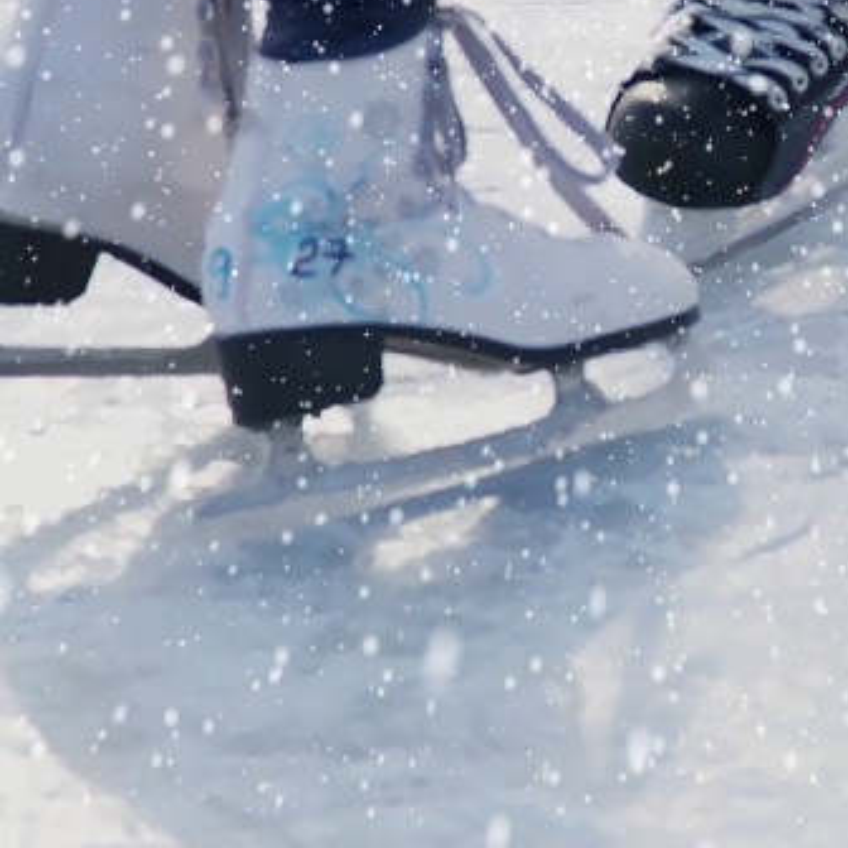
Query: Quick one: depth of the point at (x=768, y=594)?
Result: Approx. 1.83 m
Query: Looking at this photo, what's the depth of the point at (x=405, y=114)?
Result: Approx. 1.93 m
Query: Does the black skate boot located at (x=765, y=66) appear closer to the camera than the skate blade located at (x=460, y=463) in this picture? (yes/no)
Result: No
